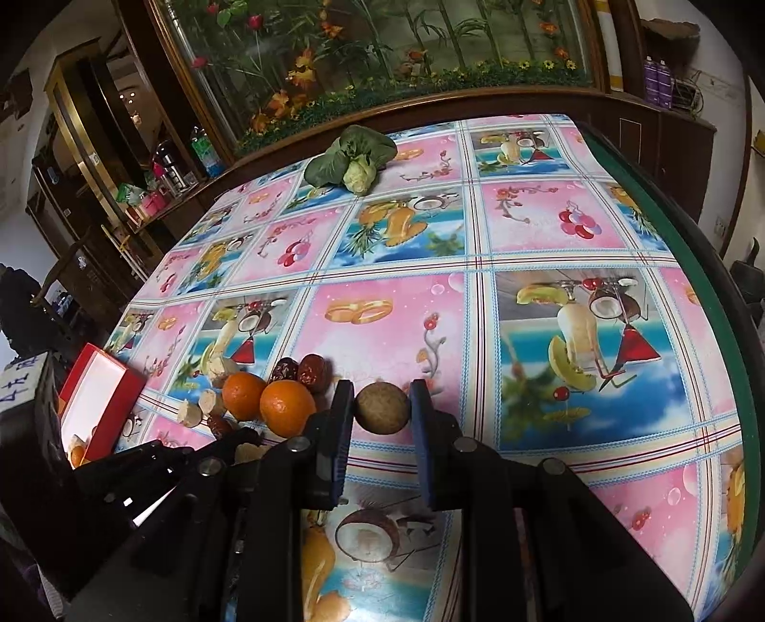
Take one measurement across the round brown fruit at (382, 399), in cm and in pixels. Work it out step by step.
True size ~ 2.1 cm
Edges: (382, 381), (382, 435)
Size in pixels = 435 - 381 = 54 px
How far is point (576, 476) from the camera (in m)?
0.057
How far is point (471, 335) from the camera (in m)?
0.174
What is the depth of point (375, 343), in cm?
19.3
